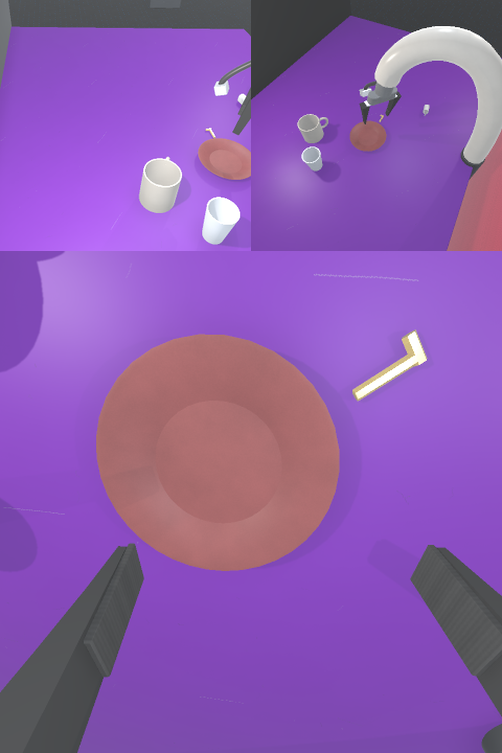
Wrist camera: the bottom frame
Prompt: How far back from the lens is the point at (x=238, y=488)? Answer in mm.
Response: 195 millimeters

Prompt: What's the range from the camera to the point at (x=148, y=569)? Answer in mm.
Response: 238 millimeters

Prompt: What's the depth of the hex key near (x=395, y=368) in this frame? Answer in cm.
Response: 15.6 centimeters

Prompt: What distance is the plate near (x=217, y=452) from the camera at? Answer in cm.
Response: 18.5 centimeters

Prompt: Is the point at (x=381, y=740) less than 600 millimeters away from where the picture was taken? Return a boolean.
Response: True

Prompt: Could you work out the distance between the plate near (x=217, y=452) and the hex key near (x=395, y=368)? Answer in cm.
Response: 11.2 centimeters

